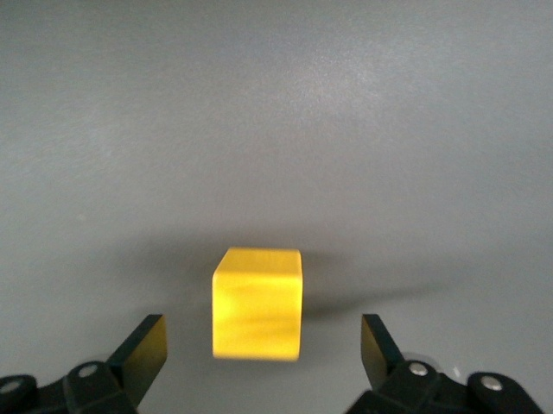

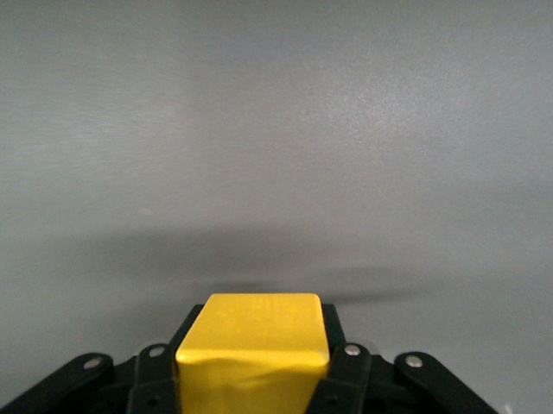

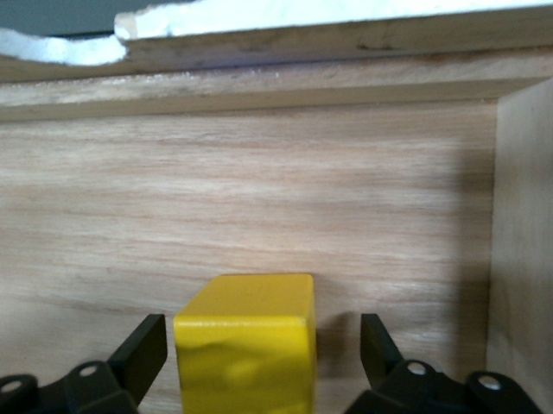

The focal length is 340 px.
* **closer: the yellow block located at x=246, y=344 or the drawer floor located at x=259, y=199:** the yellow block
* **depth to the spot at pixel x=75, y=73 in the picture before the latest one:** 208 millimeters
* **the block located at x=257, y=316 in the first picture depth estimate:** 173 millimeters
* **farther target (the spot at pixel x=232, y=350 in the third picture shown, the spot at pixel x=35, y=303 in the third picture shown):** the spot at pixel x=35, y=303 in the third picture shown
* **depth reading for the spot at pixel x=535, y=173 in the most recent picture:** 124 millimeters
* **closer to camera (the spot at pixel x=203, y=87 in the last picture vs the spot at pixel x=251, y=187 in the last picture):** the spot at pixel x=203, y=87 in the last picture
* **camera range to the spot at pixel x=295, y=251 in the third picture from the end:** 222 millimeters
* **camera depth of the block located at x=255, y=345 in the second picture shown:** 106 millimeters
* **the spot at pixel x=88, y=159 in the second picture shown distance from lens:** 215 millimeters
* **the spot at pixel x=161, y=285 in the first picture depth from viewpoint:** 227 millimeters
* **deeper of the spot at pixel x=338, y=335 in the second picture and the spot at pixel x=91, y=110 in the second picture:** the spot at pixel x=91, y=110 in the second picture
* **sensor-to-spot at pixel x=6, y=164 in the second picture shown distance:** 216 millimeters
